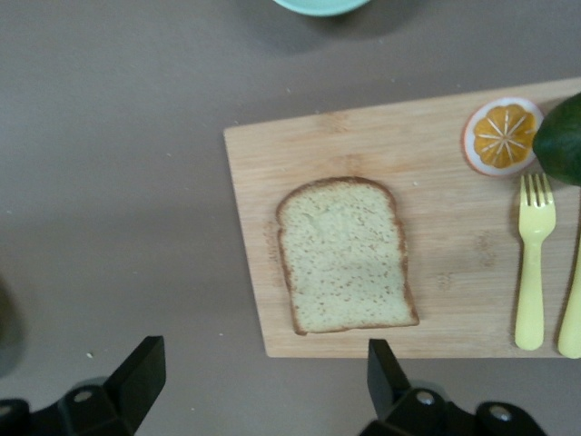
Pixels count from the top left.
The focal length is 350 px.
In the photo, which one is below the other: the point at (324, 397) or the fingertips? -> the point at (324, 397)
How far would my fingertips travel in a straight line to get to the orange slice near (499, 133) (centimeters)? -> 23.1
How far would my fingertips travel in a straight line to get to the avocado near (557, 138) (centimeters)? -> 22.0
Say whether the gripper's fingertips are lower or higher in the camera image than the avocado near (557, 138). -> lower
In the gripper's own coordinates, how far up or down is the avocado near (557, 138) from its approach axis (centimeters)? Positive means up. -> 10.4
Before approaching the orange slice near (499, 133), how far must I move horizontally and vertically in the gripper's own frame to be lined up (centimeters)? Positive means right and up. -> (16.8, 11.2)
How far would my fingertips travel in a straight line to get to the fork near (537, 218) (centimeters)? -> 23.6
